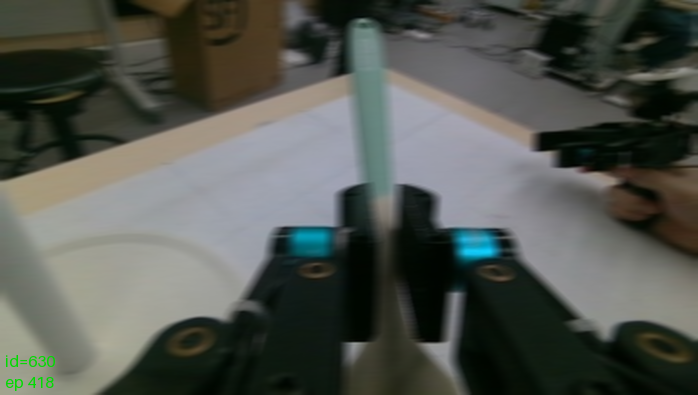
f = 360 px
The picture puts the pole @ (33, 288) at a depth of 6.4 inches.
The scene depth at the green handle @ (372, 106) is 4.9 inches.
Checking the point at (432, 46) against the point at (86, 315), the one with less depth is the point at (86, 315).
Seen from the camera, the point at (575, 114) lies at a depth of 98.6 inches.
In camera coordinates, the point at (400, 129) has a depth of 19.9 inches.
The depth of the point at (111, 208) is 12.5 inches.
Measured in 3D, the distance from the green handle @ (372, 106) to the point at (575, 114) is 114.7 inches.
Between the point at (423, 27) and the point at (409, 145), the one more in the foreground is the point at (409, 145).
